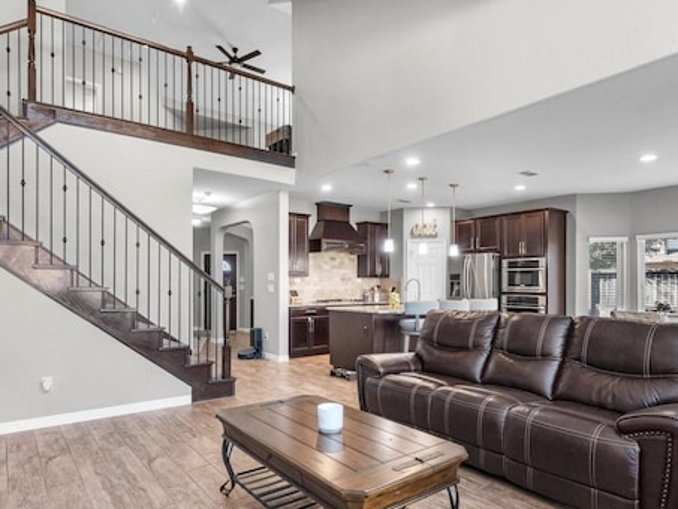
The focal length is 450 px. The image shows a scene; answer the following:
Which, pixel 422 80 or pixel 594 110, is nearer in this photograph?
pixel 594 110

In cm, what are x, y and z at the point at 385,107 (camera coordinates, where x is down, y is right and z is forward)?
(-166, 52, 526)

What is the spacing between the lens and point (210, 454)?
318 centimetres

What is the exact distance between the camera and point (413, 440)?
7.09 ft

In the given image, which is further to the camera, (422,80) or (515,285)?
(515,285)

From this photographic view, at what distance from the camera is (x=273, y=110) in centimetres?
948

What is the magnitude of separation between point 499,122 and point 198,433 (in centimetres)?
381

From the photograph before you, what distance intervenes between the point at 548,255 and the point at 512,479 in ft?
18.8

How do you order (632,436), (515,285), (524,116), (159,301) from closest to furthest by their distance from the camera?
(632,436)
(524,116)
(159,301)
(515,285)

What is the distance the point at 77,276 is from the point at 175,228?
54.6 inches

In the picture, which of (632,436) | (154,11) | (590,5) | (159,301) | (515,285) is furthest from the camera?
(515,285)

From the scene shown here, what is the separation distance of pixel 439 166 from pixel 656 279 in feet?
14.7

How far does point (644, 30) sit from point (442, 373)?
2.79m

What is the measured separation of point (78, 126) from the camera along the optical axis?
4.71 metres

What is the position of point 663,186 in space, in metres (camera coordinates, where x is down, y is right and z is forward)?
(-1.04, 5.05, 7.32)

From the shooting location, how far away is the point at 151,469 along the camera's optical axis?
2917 millimetres

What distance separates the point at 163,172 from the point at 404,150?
2.79 metres

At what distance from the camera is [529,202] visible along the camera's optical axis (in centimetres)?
860

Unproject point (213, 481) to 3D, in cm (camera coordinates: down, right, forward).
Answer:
(143, -79, 275)

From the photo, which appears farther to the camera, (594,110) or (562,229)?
(562,229)

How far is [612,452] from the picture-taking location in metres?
2.20

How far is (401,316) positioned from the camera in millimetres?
5885

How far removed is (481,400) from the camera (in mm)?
2842
